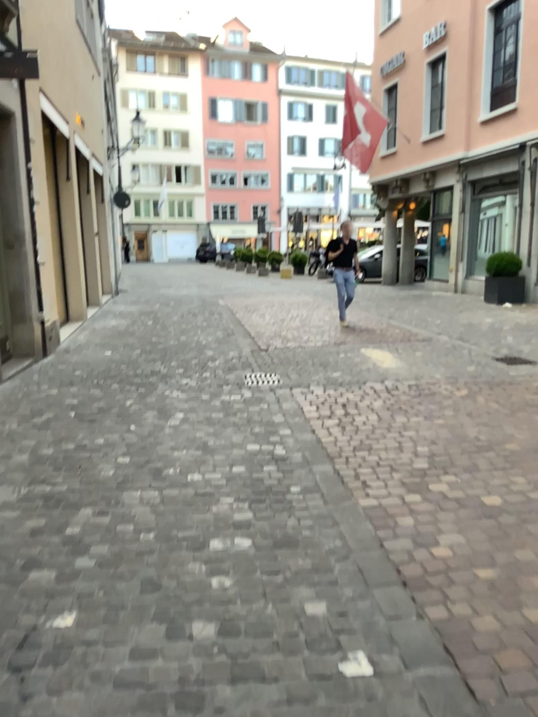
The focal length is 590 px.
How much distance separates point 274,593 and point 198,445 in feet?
5.72

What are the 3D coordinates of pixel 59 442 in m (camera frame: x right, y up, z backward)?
(-1.37, -0.60, -3.88)

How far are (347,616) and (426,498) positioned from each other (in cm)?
111

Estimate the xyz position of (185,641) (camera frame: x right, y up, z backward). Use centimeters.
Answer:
(-28, -98, -199)

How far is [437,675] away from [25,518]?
204 centimetres

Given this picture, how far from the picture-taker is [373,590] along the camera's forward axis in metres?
2.32

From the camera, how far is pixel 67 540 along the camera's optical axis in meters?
2.70

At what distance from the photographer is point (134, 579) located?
7.73 feet

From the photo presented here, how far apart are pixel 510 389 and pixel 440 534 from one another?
253 cm

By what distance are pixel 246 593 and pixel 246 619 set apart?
18 cm

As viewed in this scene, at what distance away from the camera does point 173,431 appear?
4141 mm

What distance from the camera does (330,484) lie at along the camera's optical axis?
3.38m

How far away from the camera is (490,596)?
225cm

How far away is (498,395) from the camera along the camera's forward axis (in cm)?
477

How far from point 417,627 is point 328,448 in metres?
1.87

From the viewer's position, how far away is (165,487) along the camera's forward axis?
131 inches

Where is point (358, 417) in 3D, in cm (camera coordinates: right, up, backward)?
(68, -50, -442)

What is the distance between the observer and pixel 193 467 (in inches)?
142
